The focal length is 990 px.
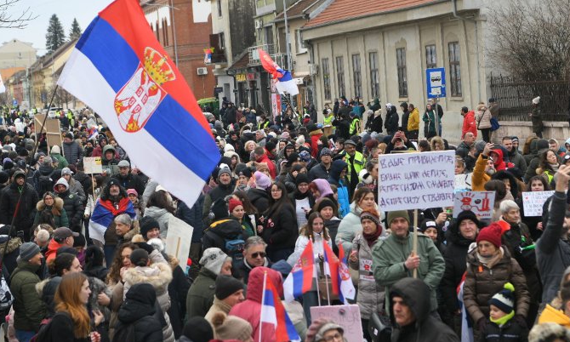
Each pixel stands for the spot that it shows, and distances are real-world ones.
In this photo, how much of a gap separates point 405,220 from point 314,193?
438 centimetres

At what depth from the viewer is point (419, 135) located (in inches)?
1432

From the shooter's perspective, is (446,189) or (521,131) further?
(521,131)

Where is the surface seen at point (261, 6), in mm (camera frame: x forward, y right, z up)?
(61780, -1460, 10277)

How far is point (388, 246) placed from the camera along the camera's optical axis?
8765mm

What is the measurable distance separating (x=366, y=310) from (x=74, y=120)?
154 ft

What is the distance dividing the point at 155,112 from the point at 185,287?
87.3 inches

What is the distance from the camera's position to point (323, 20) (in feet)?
155

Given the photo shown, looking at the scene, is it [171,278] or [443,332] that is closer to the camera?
[443,332]

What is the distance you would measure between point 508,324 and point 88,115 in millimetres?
50653

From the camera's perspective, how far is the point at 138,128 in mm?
8269

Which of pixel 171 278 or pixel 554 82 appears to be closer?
pixel 171 278

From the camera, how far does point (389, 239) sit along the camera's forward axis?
881cm

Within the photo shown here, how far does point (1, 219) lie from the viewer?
16979 mm

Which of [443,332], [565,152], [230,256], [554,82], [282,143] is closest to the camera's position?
[443,332]

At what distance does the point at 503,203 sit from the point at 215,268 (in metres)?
2.75

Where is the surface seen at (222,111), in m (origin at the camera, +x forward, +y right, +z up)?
(50.33, -3.17, 3.00)

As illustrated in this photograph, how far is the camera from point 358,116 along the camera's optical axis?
34236mm

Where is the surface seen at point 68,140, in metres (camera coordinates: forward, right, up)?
(25.10, -5.45, 0.76)

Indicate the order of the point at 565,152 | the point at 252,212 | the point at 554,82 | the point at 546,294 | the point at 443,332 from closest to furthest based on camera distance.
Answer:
1. the point at 443,332
2. the point at 546,294
3. the point at 252,212
4. the point at 565,152
5. the point at 554,82

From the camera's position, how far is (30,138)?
3590cm

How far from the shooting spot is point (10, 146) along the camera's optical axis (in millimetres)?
26725

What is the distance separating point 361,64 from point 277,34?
1581 cm
